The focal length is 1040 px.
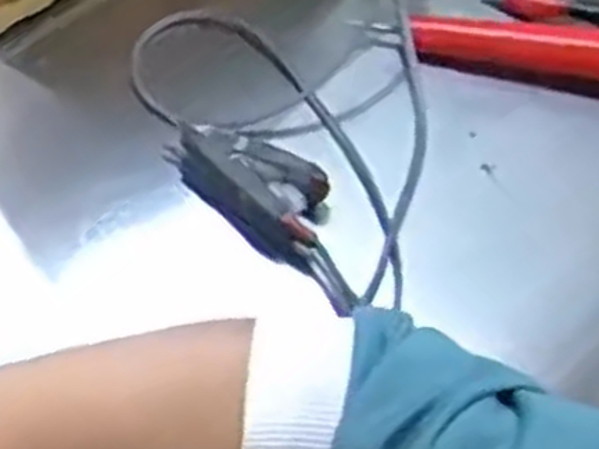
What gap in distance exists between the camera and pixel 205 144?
543 millimetres

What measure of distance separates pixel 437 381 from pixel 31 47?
36.0cm

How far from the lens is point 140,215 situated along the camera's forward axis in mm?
556

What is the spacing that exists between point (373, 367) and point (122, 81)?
0.939 ft

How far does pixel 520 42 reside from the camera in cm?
61.6

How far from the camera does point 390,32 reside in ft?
2.02

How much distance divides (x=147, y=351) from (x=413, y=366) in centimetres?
10.4

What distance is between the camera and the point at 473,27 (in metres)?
0.62

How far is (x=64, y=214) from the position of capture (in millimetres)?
576

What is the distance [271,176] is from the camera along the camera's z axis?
539 millimetres

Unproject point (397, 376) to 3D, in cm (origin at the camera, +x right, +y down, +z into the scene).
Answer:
(3.3, 5.3, 36.7)

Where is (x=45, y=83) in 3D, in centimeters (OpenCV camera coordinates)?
(-14.8, -8.2, 59.8)

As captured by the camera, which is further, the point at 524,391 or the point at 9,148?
the point at 9,148

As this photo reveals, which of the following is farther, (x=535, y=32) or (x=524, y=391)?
(x=535, y=32)

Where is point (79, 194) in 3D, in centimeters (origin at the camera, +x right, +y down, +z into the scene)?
(-12.4, -1.7, 57.7)

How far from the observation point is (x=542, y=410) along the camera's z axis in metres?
0.36

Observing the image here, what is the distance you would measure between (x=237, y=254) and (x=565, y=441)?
235 millimetres

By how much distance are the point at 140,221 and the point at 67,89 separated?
0.328 feet

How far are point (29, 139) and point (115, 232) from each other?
9.0 centimetres

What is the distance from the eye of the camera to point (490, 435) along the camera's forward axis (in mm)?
347
